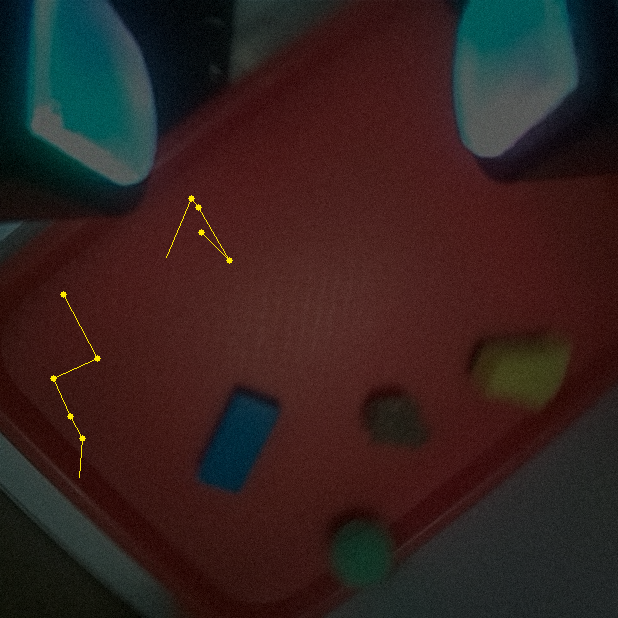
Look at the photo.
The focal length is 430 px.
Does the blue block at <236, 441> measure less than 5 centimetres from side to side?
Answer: yes
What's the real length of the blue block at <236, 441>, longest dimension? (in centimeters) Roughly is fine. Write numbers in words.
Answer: six centimetres
